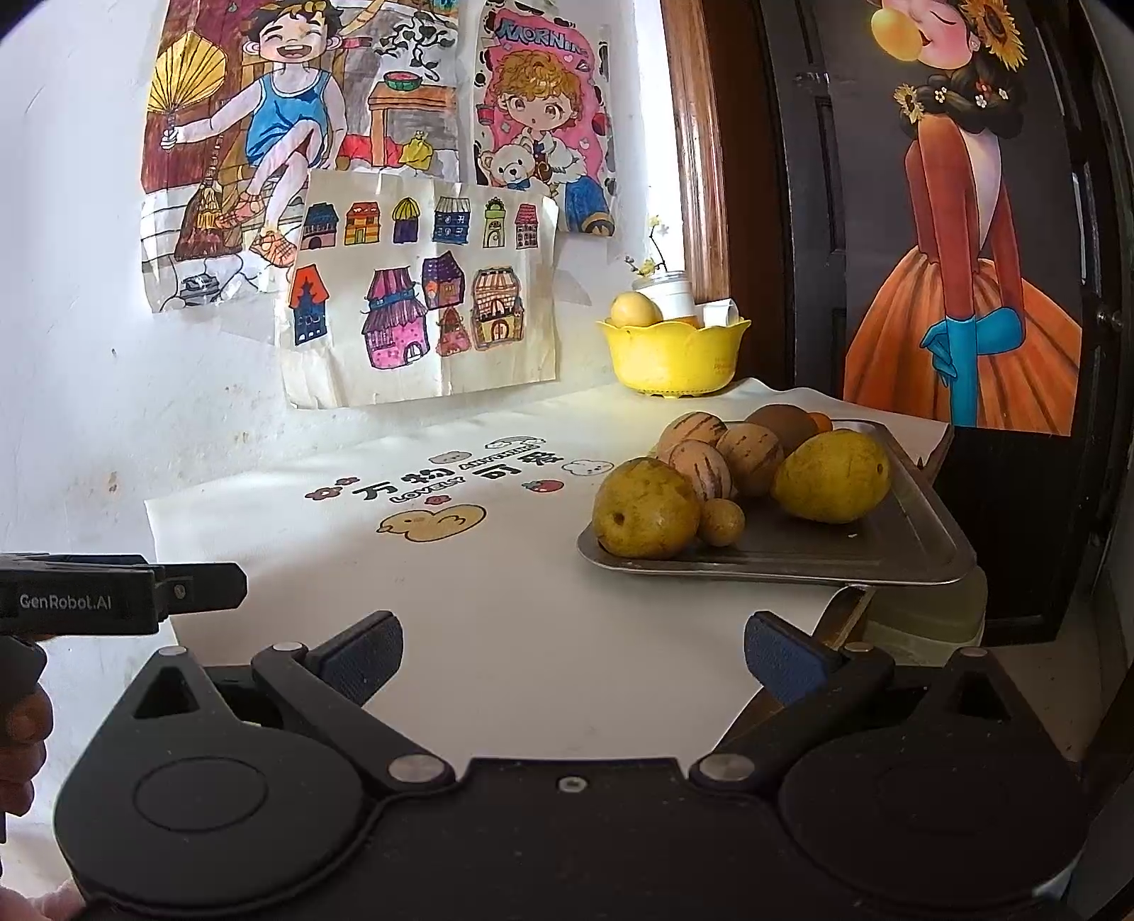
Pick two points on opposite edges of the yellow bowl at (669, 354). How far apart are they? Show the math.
Real size ≈ 16.8 cm
Edges: (610, 354), (737, 358)
Size in pixels = sqrt((737 - 610)^2 + (358 - 354)^2) = 127 px
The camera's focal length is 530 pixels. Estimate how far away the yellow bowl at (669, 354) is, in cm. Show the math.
Depth = focal length * real size / size in pixels = 530 * 16.8 / 127 = 70.1 cm
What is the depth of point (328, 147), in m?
0.43
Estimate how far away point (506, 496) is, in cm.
38.0
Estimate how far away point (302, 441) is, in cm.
50.6
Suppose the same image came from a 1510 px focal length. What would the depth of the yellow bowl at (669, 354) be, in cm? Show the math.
Depth = focal length * real size / size in pixels = 1510 * 16.8 / 127 = 199.7 cm
